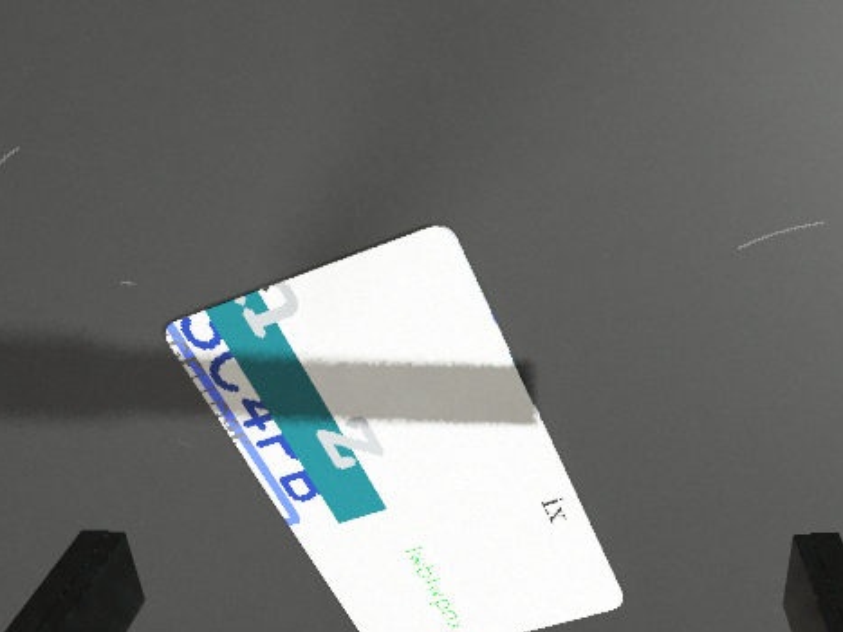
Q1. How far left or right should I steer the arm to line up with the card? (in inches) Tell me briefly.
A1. Maybe 0.6 inches left.

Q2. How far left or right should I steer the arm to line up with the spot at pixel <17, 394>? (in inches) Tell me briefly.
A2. Maybe 3.3 inches left.

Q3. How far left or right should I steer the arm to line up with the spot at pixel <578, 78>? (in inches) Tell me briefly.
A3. Maybe 0.6 inches right.

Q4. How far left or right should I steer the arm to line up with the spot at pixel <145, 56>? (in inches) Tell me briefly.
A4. Maybe 1.9 inches left.

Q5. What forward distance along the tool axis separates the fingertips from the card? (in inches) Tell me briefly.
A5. Approximately 1.6 inches.

